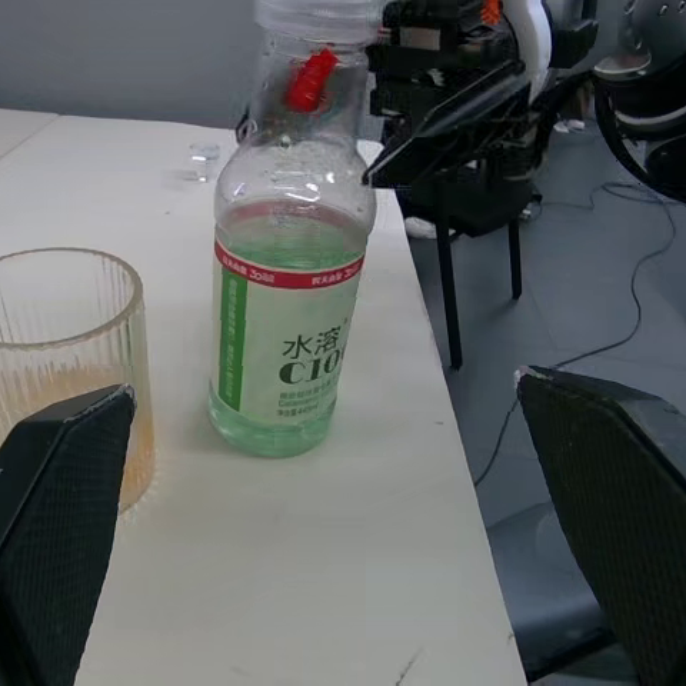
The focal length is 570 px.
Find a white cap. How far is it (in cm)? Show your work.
Position in the image: (326, 25)
Opposite edges: (257, 22), (380, 22)
Size in pixels = 380 − 257 = 123 px
Physical size ≈ 4.3 cm
Depth = focal length × physical size ÷ size in pixels = 570 × 4.3 ÷ 123 = 19.9 cm
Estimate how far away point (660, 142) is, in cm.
30.8
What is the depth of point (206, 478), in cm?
25.8
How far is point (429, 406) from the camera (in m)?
0.30
